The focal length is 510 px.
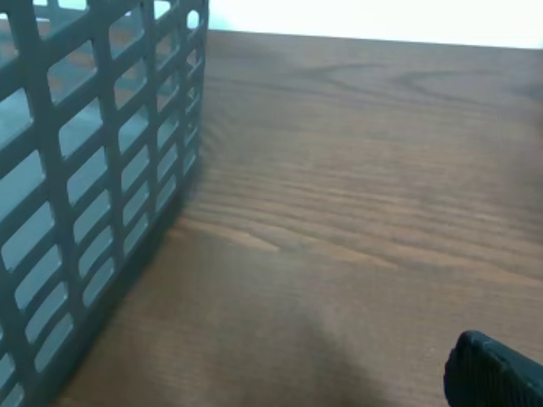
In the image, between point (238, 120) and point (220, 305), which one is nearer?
point (220, 305)

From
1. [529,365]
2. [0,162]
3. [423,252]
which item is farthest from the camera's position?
[423,252]

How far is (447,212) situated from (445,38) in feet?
0.962

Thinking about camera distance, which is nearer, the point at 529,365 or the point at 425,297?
the point at 529,365

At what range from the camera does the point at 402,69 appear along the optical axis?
53.0 cm

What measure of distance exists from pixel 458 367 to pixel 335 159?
0.314 m

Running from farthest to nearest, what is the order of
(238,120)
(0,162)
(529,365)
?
(238,120) → (0,162) → (529,365)

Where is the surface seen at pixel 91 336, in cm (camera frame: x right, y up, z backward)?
(-9.9, -7.3, -27.0)

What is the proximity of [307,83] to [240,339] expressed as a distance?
0.300 metres

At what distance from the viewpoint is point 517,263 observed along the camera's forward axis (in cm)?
33.3

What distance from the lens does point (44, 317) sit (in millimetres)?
201

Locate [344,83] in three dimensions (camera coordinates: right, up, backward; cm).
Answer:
(7.0, 11.8, -50.4)

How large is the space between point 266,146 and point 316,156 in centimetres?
4.1

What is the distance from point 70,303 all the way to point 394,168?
0.269 metres

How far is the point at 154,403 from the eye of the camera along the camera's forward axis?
0.813 ft

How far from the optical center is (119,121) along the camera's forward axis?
7.95 inches

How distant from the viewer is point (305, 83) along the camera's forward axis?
502mm

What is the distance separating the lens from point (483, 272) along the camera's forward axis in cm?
32.6

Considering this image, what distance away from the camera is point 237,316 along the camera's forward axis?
0.949 feet

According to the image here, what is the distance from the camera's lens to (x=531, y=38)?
568 millimetres

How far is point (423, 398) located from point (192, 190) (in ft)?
0.661

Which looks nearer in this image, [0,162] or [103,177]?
[0,162]

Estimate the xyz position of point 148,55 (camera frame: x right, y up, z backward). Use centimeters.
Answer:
(-5.4, 6.5, -21.2)
